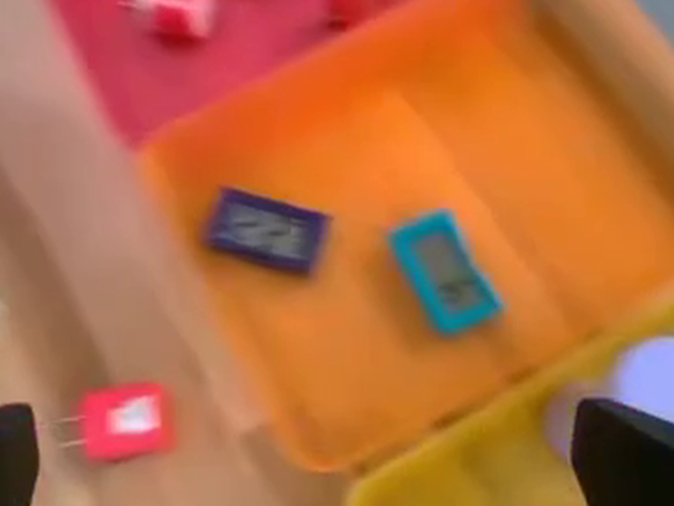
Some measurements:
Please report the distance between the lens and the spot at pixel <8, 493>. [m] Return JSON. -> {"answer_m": 0.089}
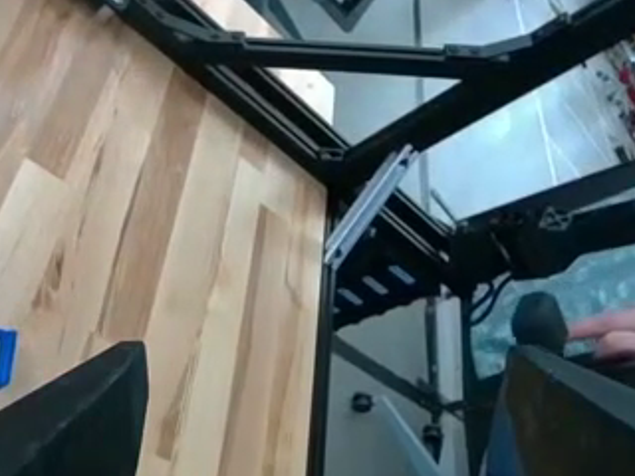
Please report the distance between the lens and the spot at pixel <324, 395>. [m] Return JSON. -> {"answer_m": 0.602}
